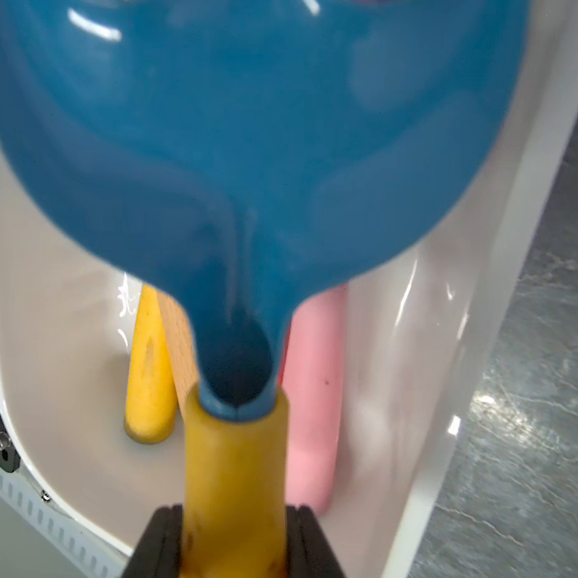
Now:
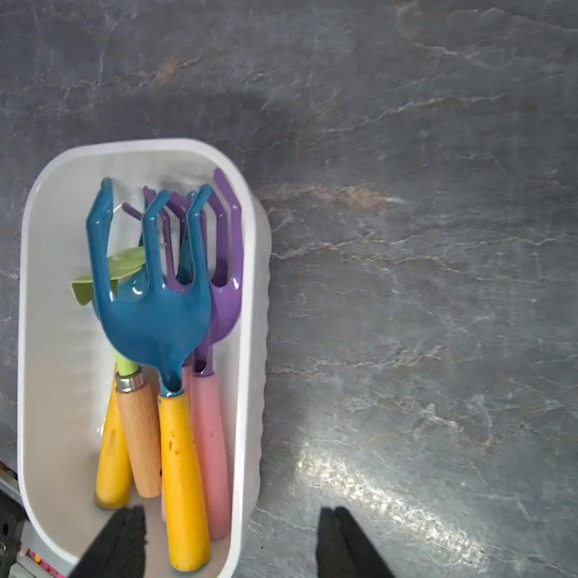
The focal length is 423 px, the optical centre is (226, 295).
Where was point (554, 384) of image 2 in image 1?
out of view
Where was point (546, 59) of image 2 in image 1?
out of view
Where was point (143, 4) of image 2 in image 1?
out of view
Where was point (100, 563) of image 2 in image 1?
on the gripper
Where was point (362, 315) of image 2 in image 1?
out of view
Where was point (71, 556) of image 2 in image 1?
[89, 522]
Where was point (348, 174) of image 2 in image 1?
out of view
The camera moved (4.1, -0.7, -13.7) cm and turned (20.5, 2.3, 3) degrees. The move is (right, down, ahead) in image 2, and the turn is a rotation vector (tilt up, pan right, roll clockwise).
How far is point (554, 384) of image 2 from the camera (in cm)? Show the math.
In image 1: out of view, so can't triangulate
Depth ≈ 22.1 cm
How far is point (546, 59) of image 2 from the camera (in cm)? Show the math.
In image 1: out of view, so can't triangulate
Depth ≈ 21.8 cm
